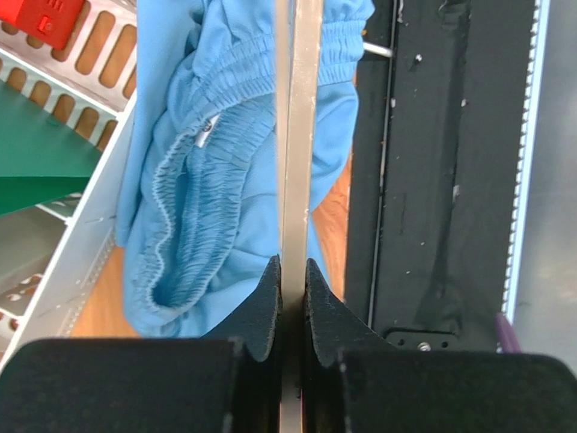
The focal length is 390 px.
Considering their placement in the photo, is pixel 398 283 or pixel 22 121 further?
pixel 398 283

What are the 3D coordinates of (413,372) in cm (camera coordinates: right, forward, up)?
(1.1, 3.2, -1.3)

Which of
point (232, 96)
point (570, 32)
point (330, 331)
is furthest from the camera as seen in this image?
point (570, 32)

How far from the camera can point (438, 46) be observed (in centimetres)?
33.7

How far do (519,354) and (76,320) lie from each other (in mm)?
407

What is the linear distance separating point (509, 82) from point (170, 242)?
321 millimetres

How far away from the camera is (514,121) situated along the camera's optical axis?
0.339 meters

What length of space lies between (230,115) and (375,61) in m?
0.151

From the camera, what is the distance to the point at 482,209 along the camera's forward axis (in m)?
0.346

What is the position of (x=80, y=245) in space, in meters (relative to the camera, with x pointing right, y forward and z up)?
(-0.157, 0.298, -0.022)

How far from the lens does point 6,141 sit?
0.770 feet

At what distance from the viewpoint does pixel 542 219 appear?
0.346m

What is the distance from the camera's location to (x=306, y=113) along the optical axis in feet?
0.296

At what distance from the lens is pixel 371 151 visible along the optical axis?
0.353 meters

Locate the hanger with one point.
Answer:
(297, 135)

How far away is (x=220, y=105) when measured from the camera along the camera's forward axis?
25.2 cm

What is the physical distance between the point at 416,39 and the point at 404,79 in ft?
0.118
